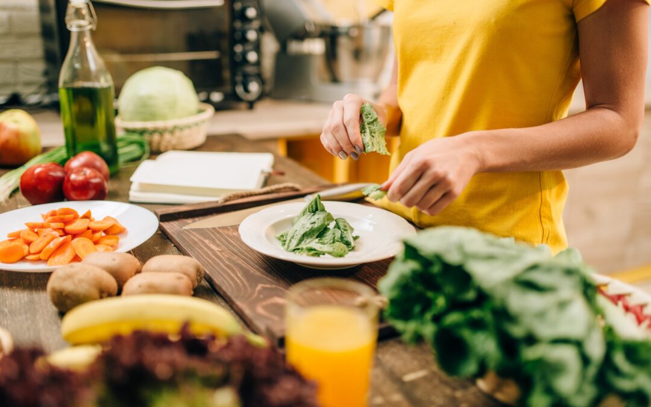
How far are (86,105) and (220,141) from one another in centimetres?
60

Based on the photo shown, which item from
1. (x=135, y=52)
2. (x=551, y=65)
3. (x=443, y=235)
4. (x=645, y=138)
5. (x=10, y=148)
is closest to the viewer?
(x=443, y=235)

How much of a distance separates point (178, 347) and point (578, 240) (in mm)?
2723

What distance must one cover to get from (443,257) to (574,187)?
237 cm

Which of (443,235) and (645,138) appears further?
(645,138)

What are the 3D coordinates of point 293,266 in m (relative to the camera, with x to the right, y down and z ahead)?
(-0.06, 0.12, 1.03)

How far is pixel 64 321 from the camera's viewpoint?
72 centimetres

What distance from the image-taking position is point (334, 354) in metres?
0.59

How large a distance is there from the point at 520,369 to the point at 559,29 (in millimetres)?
739

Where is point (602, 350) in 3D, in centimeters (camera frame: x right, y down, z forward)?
(29, 15, 58)

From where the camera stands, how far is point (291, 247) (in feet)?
3.42

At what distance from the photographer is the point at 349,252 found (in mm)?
1047

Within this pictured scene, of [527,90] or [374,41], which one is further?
[374,41]

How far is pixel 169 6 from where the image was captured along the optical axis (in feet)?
7.49

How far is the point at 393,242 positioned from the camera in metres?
1.06

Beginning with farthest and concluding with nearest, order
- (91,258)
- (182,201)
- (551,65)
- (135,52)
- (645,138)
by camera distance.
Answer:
(645,138) > (135,52) > (182,201) > (551,65) > (91,258)

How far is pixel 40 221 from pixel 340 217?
66 centimetres

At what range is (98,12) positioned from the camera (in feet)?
7.13

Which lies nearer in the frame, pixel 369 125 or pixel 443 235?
pixel 443 235

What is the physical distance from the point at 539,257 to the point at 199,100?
2.05 meters

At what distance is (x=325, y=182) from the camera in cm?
169

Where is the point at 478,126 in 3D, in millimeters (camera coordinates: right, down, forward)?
(333, -168, 1205)

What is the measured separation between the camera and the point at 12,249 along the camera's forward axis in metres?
1.01
